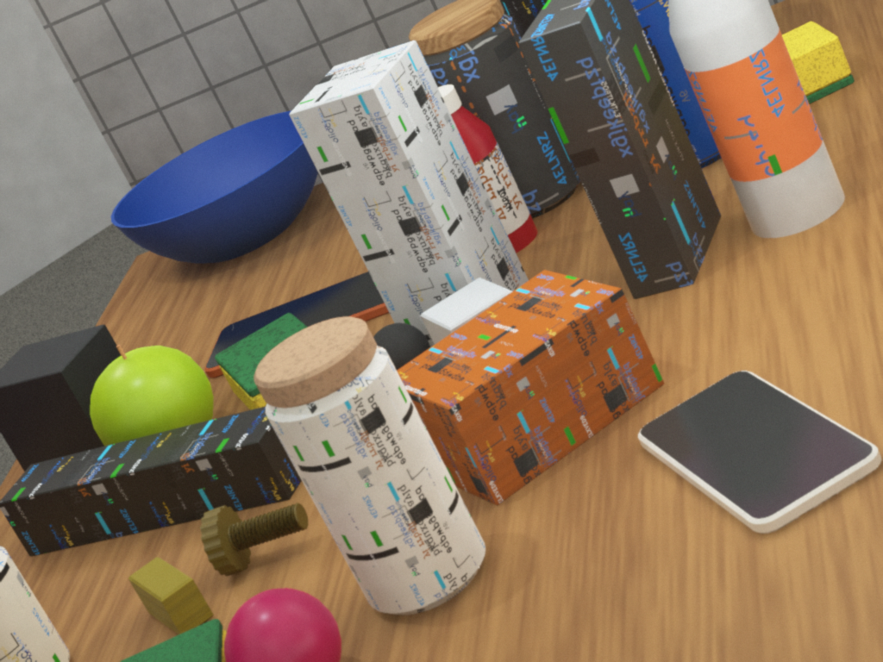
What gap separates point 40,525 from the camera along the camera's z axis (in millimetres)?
1235

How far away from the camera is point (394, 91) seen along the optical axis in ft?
3.894

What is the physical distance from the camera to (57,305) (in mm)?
4136

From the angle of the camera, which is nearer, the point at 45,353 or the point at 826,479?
the point at 826,479

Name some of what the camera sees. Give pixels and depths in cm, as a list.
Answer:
- jar (499,95): 135.3 cm
- box (529,381): 103.7 cm

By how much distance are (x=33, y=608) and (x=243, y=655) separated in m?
0.194

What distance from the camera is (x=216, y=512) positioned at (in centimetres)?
109.5

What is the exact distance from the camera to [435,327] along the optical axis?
46.59 inches

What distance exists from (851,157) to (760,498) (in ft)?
1.293

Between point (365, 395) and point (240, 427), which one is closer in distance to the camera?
point (365, 395)

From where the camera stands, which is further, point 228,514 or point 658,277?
point 658,277

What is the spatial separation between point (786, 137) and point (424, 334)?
10.34 inches

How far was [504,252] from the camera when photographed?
1.267 meters

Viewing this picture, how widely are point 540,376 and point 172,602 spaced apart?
0.233 m

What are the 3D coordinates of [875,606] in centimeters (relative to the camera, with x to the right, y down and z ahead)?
(18.2, 11.6, 81.8)

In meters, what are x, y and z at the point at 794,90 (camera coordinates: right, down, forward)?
(0.209, -0.143, 1.155)

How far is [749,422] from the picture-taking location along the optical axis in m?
0.983

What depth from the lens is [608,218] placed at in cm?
117.2
